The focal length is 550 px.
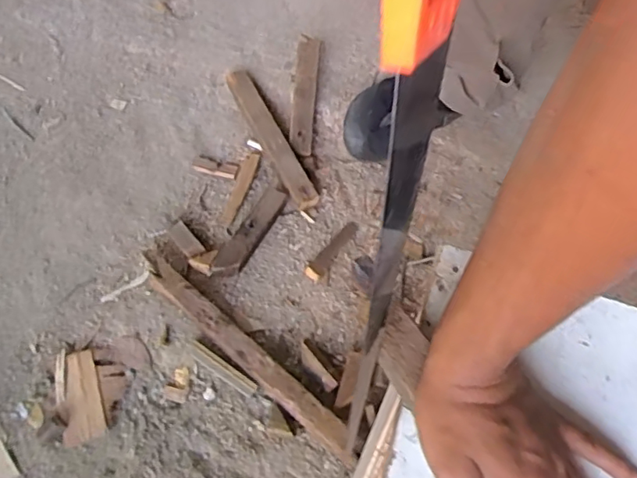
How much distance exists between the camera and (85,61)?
0.803 meters

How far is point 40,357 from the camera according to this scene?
0.610 metres

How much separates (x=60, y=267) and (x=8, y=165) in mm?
176

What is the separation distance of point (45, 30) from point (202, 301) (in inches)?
20.70

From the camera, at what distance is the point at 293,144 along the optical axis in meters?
0.747

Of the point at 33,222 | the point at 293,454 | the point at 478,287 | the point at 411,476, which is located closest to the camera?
the point at 478,287

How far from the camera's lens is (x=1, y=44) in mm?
812

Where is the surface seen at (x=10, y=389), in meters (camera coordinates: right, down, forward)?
(-0.336, 0.164, 0.590)

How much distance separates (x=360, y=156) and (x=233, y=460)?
0.414m

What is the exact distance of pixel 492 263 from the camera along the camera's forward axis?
9.56 inches

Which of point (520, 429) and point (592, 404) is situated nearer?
point (520, 429)

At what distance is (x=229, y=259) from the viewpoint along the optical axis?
0.652m

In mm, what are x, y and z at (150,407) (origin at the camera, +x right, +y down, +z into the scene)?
(-183, 183, 591)

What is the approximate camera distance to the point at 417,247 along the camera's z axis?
70.8 centimetres

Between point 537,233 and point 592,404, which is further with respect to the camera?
point 592,404

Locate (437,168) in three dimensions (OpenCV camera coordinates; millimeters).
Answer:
(163, -97, 762)

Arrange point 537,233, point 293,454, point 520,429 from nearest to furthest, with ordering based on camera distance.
point 537,233 < point 520,429 < point 293,454

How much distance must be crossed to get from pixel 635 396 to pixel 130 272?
0.528 m

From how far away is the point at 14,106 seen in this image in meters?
0.763

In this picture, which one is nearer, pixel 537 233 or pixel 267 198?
pixel 537 233

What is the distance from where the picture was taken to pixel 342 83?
81.0cm

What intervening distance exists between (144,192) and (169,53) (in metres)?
0.239

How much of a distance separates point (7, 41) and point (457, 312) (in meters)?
0.830
